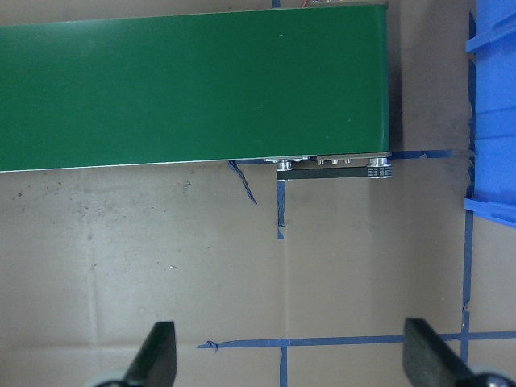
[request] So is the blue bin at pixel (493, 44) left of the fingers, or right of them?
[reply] right
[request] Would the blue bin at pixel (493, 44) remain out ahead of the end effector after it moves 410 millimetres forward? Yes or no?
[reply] no
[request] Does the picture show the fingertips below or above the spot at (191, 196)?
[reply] below
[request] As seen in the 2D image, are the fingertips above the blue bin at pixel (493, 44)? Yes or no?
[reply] no
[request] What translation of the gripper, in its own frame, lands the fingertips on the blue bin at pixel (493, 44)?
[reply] right by 240 millimetres, up by 196 millimetres and forward by 257 millimetres
